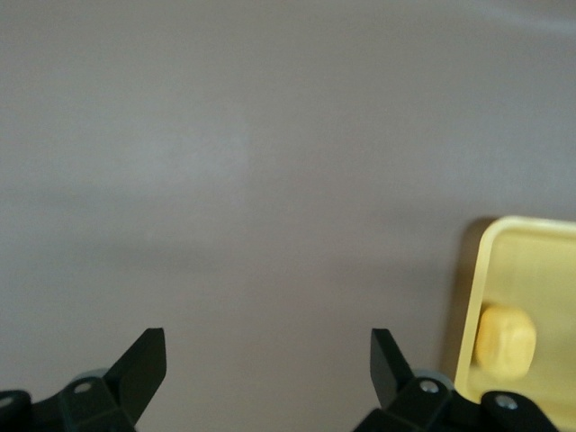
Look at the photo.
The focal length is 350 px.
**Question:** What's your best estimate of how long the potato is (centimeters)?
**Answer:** 9.5 cm.

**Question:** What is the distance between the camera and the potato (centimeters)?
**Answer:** 43.0 cm.

